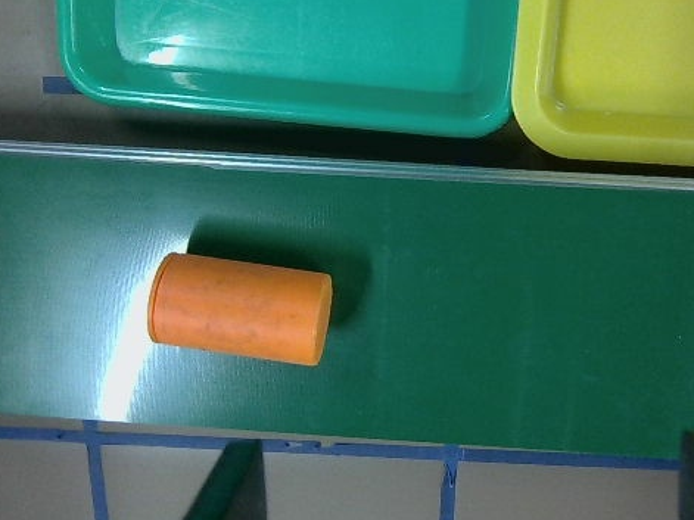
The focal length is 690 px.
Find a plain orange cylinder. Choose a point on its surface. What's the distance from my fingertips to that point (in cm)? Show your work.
Where the fingertips would meet: at (467, 451), depth ~ 16.0 cm
Plain orange cylinder: at (245, 308), depth ~ 32.1 cm
Forward = object depth - fingertip depth = 32.1 - 16.0 = 16.1 cm
Right of the fingertips ~ -9.2 cm
Down from the fingertips ~ -0.9 cm
Straight-line distance = sqrt(forward**2 + right**2 + down**2) = sqrt(16.1**2 + (-9.2)**2 + (-0.9)**2) = 18.6 cm
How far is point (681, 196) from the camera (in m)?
0.330
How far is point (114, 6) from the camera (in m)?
0.384
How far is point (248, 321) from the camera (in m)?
0.320
